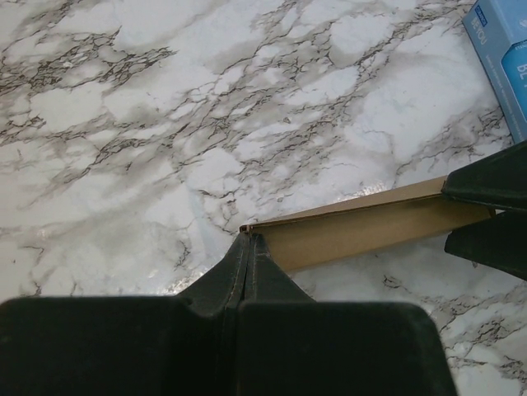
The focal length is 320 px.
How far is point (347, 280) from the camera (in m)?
0.233
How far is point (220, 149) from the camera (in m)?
0.259
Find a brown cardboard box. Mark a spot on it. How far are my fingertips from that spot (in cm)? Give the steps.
Where the fingertips would meet: at (251, 242), depth ≈ 14.9 cm
Brown cardboard box: at (357, 226), depth ≈ 16.0 cm
Forward = object depth − fingertip depth = 16.0 − 14.9 = 1.1 cm
Right of the fingertips ≈ 5.2 cm
Down from the fingertips ≈ -0.7 cm
Total distance = √(forward² + right² + down²) = √(1.1² + 5.2² + (-0.7)²) = 5.4 cm
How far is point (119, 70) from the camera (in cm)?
27.6
